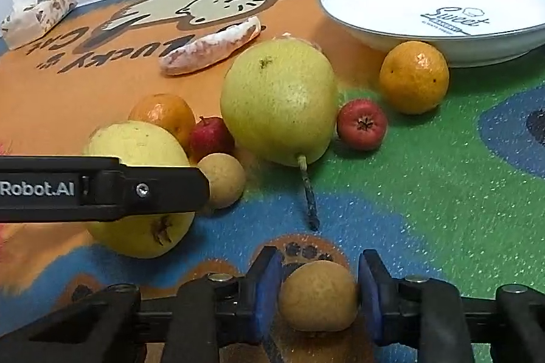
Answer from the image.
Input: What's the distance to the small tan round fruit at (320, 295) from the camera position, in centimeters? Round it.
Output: 13cm.
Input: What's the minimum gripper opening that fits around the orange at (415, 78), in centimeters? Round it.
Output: 4cm.
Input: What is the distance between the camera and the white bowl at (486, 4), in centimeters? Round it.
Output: 34cm.
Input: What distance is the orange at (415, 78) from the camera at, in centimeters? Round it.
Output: 23cm.
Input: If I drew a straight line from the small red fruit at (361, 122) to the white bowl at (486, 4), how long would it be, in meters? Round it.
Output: 0.19m.
